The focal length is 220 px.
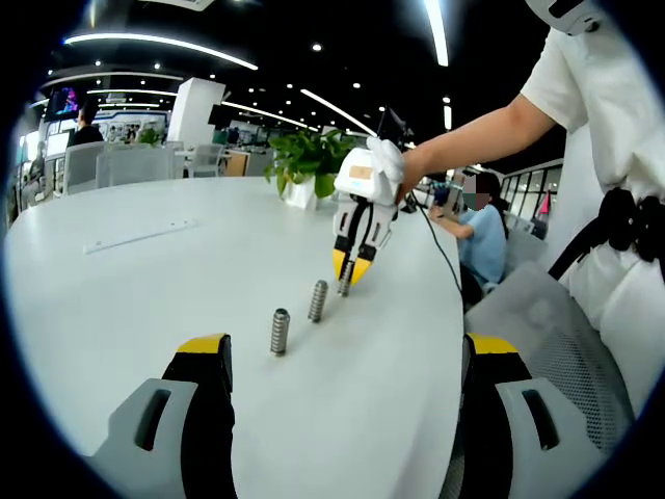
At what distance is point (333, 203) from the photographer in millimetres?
986

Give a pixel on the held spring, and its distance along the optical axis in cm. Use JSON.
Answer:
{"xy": [344, 279], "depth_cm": 33.1}

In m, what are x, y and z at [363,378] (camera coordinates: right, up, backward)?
(0.024, -0.144, -0.201)

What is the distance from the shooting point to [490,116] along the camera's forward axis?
0.247 metres

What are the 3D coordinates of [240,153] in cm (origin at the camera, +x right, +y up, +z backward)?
(-212.6, 192.3, -404.6)

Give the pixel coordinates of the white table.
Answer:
(126, 300)

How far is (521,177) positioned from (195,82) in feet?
27.600

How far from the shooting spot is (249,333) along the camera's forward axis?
222 mm

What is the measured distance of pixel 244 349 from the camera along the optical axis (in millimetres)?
198

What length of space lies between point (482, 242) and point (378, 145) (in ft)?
3.738

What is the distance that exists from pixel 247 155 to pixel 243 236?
438.9 centimetres

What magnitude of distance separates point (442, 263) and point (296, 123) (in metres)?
6.275

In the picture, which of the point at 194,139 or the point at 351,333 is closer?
the point at 351,333

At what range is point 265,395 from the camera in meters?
0.156

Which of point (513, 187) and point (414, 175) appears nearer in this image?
point (414, 175)

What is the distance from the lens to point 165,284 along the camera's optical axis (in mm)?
237

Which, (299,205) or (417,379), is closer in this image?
(417,379)

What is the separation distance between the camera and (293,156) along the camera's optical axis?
69.7cm

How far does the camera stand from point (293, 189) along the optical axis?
0.755 m
